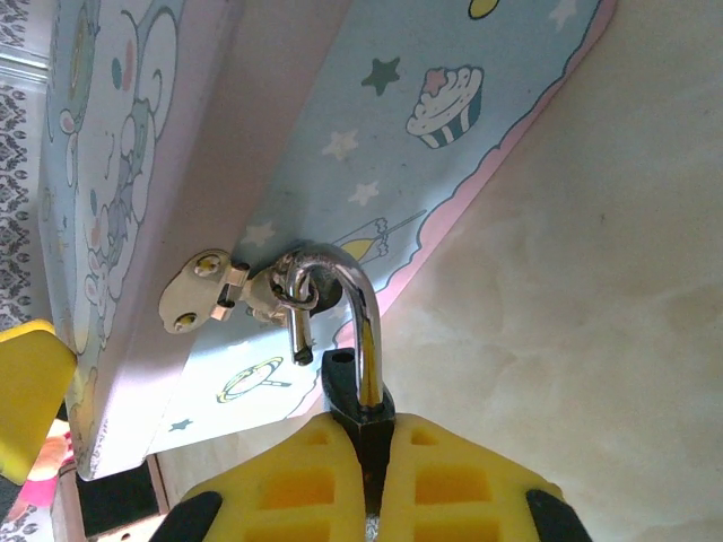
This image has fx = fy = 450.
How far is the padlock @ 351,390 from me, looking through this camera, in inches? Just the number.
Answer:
3.6
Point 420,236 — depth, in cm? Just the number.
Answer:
11.1
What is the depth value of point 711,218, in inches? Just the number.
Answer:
3.1
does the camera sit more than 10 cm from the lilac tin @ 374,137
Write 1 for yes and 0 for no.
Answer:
0
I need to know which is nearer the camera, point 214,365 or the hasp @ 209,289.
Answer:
hasp @ 209,289
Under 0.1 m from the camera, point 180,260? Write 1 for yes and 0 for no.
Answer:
1
